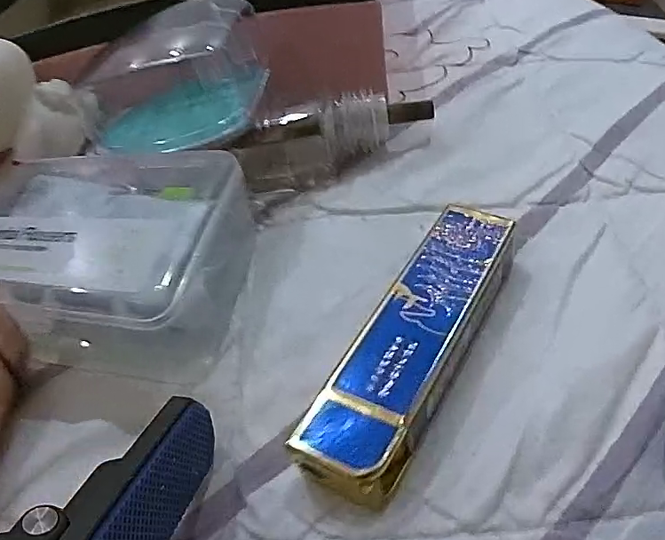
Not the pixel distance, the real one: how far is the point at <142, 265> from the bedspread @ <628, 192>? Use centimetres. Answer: 14.3 cm
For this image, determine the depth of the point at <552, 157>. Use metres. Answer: 0.171 m
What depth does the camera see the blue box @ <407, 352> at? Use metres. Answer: 0.113 m
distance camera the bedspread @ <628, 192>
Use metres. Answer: 0.154 m
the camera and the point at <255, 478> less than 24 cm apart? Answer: yes
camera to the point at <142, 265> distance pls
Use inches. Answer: 4.8 in
